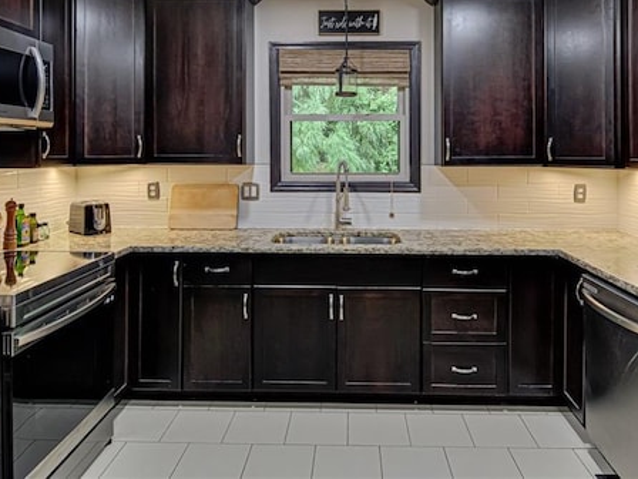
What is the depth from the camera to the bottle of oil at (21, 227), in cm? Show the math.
Edges: (20, 202), (23, 246)
Real size across the view: about 22.0 cm
Size in the image = sqrt((23 - 20)^2 + (246 - 202)^2) = 44 px
Focal length: about 580 px
Depth = focal length * real size / size in the image = 580 * 22.0 / 44 = 290.0 cm
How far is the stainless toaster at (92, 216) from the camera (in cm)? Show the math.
Edges: (68, 220), (111, 220)
Real size across the view: about 25.0 cm
Size in the image = 111 - 68 = 43 px
Depth = focal length * real size / size in the image = 580 * 25.0 / 43 = 337.2 cm
